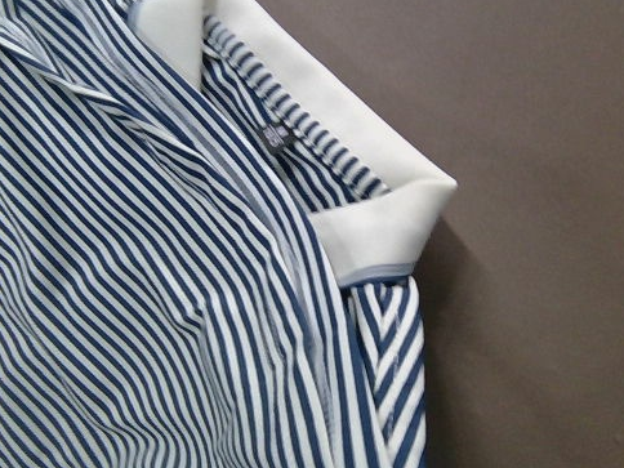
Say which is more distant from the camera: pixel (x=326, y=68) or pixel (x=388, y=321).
pixel (x=326, y=68)
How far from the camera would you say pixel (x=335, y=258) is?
9.6 in
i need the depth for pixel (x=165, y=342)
10.7 in
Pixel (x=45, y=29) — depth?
12.0 in
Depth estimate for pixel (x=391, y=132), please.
10.2 in
